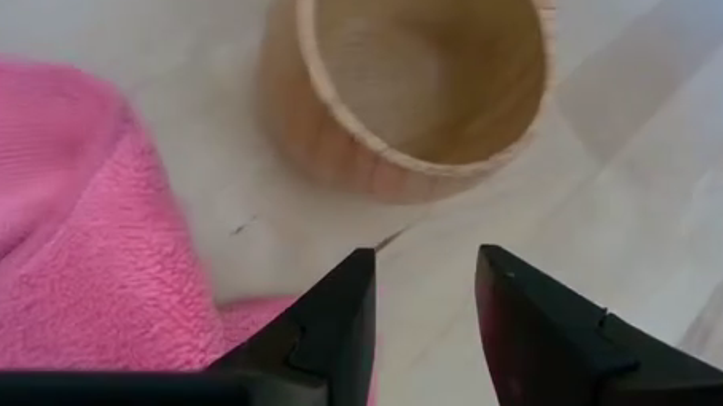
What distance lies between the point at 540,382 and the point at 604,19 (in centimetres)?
26.3

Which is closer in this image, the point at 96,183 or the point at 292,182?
the point at 96,183

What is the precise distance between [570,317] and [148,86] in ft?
0.51

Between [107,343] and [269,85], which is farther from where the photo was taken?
[269,85]

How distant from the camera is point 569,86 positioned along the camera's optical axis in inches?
10.06

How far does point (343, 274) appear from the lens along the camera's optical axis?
0.289ft

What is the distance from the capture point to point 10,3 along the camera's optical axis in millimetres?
164

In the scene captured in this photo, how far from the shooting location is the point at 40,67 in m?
0.14

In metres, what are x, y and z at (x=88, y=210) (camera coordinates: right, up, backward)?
(-0.067, -0.002, -0.126)

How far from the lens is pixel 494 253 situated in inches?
3.90

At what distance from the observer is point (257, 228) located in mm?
182

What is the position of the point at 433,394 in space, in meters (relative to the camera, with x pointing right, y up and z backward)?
(0.027, -0.071, -0.195)

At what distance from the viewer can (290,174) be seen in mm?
190

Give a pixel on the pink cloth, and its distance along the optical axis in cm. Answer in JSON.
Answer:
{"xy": [13, 223], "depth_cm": 14.3}

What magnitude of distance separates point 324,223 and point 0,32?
4.81 inches

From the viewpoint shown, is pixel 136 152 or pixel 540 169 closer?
pixel 136 152

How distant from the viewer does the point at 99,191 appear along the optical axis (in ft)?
0.41

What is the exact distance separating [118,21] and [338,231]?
0.351 feet
